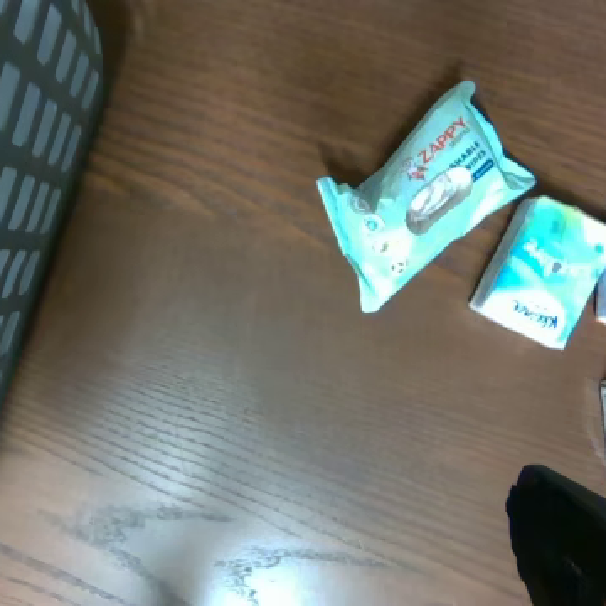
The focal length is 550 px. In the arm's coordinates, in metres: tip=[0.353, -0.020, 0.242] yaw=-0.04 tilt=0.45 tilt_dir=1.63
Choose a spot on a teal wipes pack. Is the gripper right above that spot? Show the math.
Teal wipes pack: pixel (448, 179)
Going straight down, the gripper lands at: (258, 354)
Gap right in the picture ≈ 0.103 m
Gap up in the picture ≈ 0.100 m
Picture right, in the arm's axes = (cos(yaw), sin(yaw)) = (cos(-0.04), sin(-0.04)) = (0.999, -0.040)
Picture up, in the arm's axes = (-sin(yaw), cos(yaw)) = (0.040, 0.999)
Move = gap right × picture right + gap up × picture up = 0.103 × (0.999, -0.040) + 0.100 × (0.040, 0.999) = (0.107, 0.096) m
Goal = tip + move = (0.353, -0.020) + (0.107, 0.096) = (0.460, 0.076) m
Distance to move = √(0.107² + 0.096²) = 0.144 m
Lined up (within 0.02 m)? 0.144 ≥ 0.02, so no
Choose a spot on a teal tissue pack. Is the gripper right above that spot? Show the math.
Teal tissue pack: pixel (558, 246)
Going straight down, the gripper lands at: (258, 354)
Gap right in the picture ≈ 0.166 m
Gap up in the picture ≈ 0.065 m
Picture right, in the arm's axes = (cos(yaw), sin(yaw)) = (cos(-0.04), sin(-0.04)) = (0.999, -0.040)
Picture up, in the arm's axes = (-sin(yaw), cos(yaw)) = (0.040, 0.999)
Move = gap right × picture right + gap up × picture up = 0.166 × (0.999, -0.040) + 0.065 × (0.040, 0.999) = (0.168, 0.058) m
Goal = tip + move = (0.353, -0.020) + (0.168, 0.058) = (0.521, 0.038) m
Distance to move = √(0.168² + 0.058²) = 0.178 m
Lined up (within 0.02 m)? 0.178 ≥ 0.02, so no
